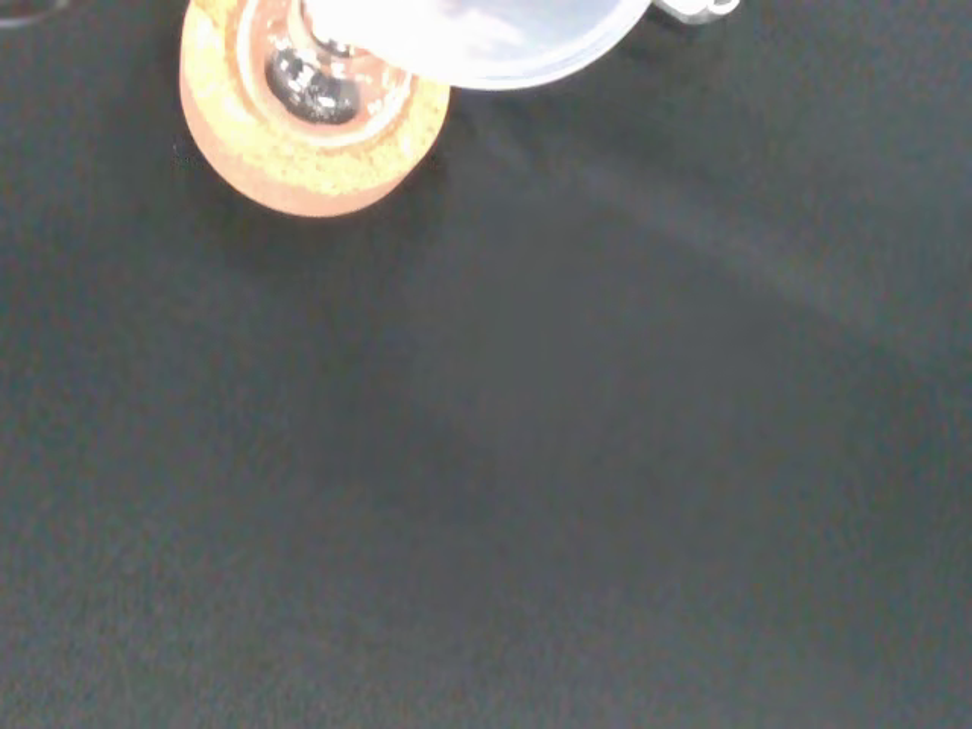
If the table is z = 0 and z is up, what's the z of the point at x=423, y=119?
0.028 m.
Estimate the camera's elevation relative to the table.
0.300 m.
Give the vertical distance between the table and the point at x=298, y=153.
0.026 m.
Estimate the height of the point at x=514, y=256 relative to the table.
0.000 m.
